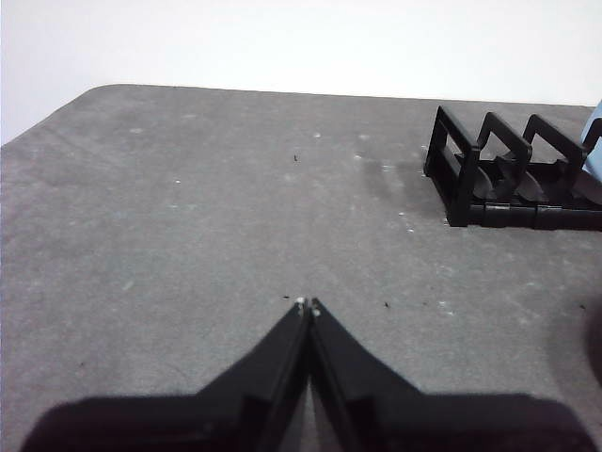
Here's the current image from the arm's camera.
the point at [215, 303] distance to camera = 0.299 m
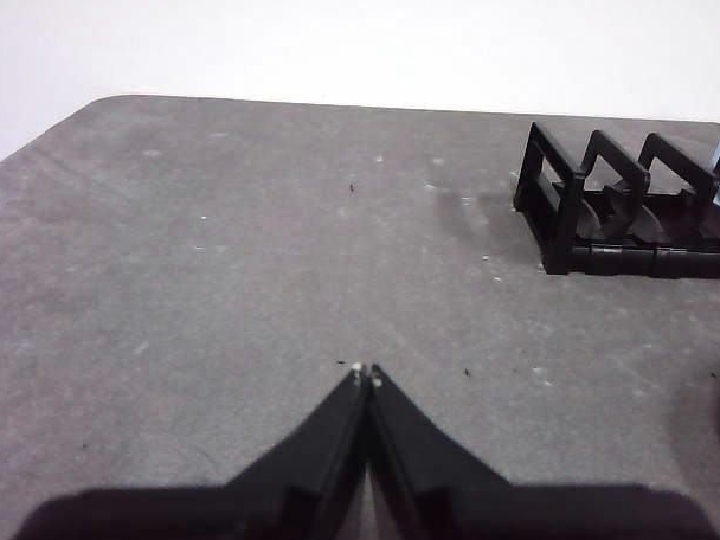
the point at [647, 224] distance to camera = 0.419 m
